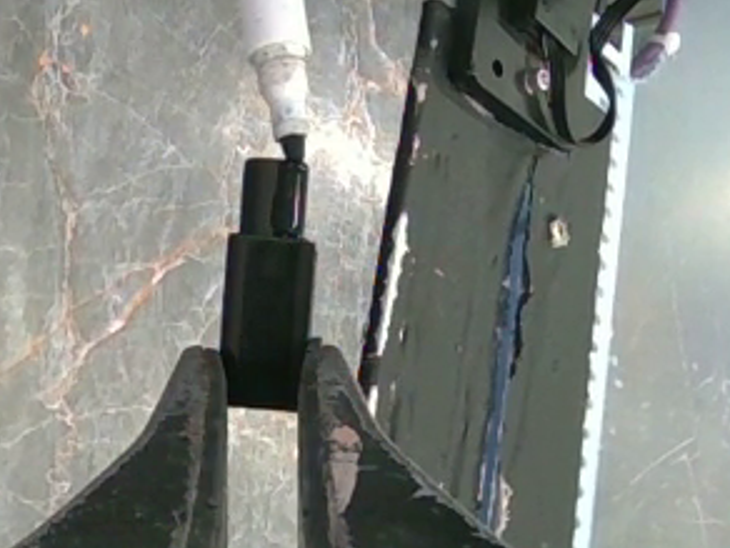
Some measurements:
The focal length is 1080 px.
[INFO] the spot at (511, 326) ↔ the short dark pen cap at (268, 281) distance: 0.243 m
[INFO] line length the spot at (51, 211) to the spot at (6, 501): 0.065 m
[INFO] the short dark pen cap at (268, 281) vs the spot at (511, 326) farther: the spot at (511, 326)
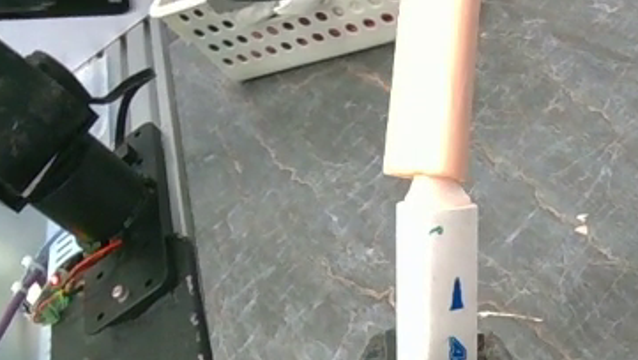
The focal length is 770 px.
[INFO] the white pen at (435, 297) ↔ the peach pen cap at (437, 67) distance: 0.033 m
[INFO] line length the spot at (29, 341) to the spot at (264, 228): 0.199 m
[INFO] the peach pen cap at (437, 67) vs the spot at (380, 50) farther: the spot at (380, 50)
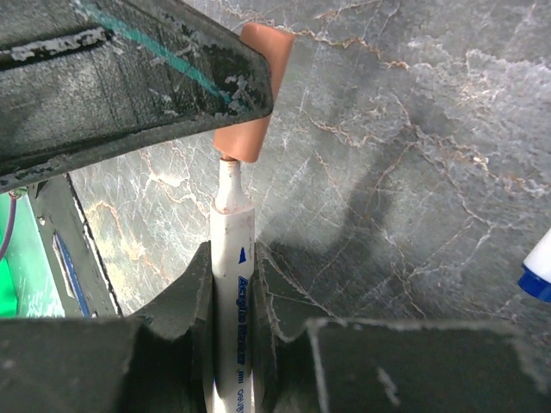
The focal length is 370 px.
[INFO] the white-barrelled pen at (232, 258) ↔ the spot at (188, 385) distance: 0.047 m
[INFO] line length the spot at (7, 182) to the spot at (343, 33): 0.102 m
[INFO] the spot at (188, 385) vs the white-barrelled pen at (232, 258) farther: the white-barrelled pen at (232, 258)
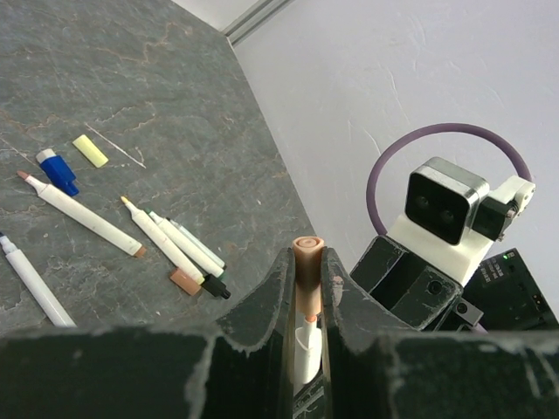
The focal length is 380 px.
[INFO] the peach pen cap at (308, 250) ↔ the brown cap at (185, 280) distance: 0.265 m
[INFO] line length the spot at (259, 164) to the spot at (479, 283): 0.434 m
[INFO] the peach pen cap at (308, 250) vs the cream cap at (89, 150) farther: the cream cap
